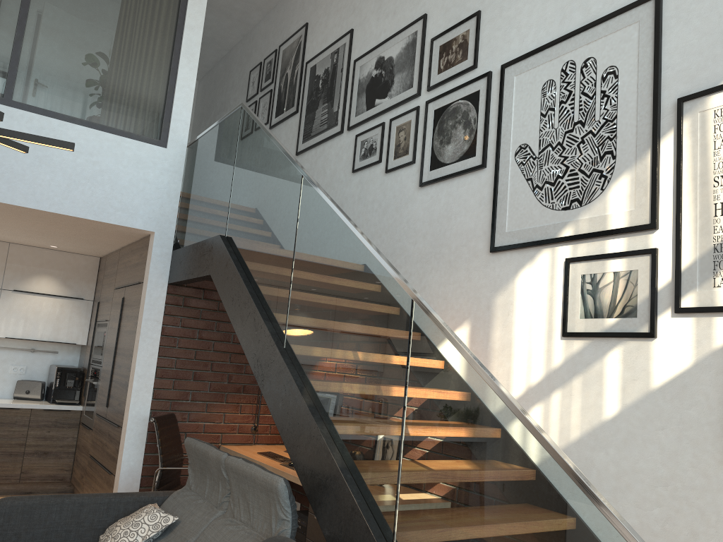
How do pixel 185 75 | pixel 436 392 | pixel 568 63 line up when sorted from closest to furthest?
pixel 436 392, pixel 568 63, pixel 185 75

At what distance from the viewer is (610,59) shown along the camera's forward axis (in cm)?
322

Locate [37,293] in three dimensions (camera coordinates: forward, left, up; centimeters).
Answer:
(638, 331, -23)

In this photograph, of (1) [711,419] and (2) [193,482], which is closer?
(1) [711,419]

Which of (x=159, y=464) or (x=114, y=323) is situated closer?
(x=159, y=464)

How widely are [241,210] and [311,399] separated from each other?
5.28 ft

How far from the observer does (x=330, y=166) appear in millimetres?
5606

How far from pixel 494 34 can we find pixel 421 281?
1.67m

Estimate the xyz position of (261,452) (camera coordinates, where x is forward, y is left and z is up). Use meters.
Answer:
(4.86, 0.78, -1.41)

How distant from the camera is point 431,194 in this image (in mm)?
4313

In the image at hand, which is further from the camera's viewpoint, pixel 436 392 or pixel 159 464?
pixel 159 464

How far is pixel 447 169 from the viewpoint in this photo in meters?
4.18

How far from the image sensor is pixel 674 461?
2.63 meters

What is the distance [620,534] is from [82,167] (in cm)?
446

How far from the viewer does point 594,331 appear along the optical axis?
3039 millimetres

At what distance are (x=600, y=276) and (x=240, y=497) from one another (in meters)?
2.05

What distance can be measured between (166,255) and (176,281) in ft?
1.05

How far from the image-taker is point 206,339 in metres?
5.18

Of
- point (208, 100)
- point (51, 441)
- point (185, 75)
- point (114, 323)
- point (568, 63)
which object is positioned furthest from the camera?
point (208, 100)

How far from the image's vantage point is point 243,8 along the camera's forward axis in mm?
7508

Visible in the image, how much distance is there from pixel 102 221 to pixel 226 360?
1484mm

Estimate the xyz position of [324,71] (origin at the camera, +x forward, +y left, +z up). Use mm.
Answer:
(5979, 354, 1905)

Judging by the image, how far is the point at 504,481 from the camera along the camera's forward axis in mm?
1889
